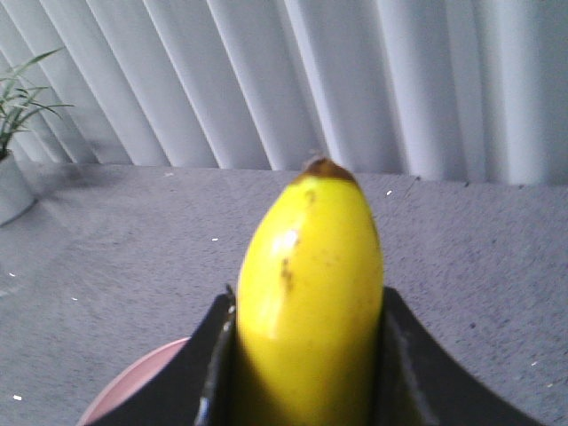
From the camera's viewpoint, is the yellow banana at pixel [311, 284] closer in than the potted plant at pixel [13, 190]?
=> Yes
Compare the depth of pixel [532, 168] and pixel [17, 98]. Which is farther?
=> pixel [17, 98]
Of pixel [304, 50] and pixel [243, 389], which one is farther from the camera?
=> pixel [304, 50]
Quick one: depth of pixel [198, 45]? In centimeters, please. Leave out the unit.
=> 72.2
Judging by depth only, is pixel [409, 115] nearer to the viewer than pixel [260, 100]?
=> Yes
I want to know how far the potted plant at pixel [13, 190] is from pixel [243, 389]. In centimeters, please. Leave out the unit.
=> 116.7
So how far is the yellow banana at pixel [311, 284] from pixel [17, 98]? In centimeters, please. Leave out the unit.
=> 125.7
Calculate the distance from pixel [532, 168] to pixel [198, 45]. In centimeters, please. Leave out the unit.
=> 53.1
